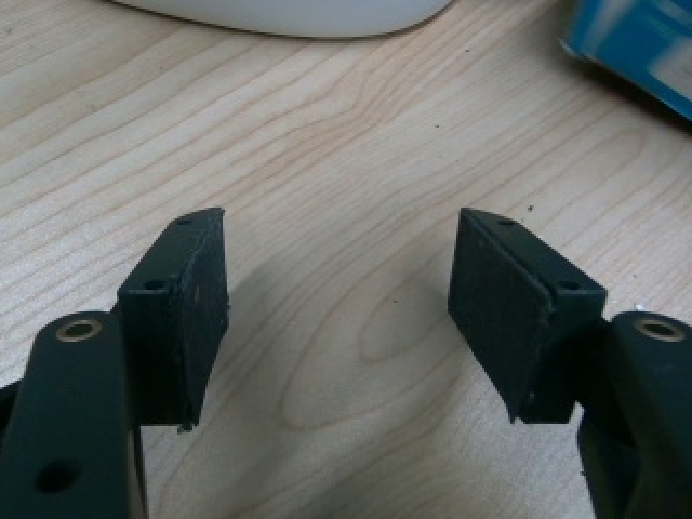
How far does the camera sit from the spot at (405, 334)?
Depth: 10.6cm.
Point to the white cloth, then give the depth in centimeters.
The camera can't see the white cloth from here.
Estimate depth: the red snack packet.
There isn't a red snack packet in this view.
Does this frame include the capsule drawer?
no
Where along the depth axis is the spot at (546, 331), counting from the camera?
It's roughly 7.0cm from the lens.
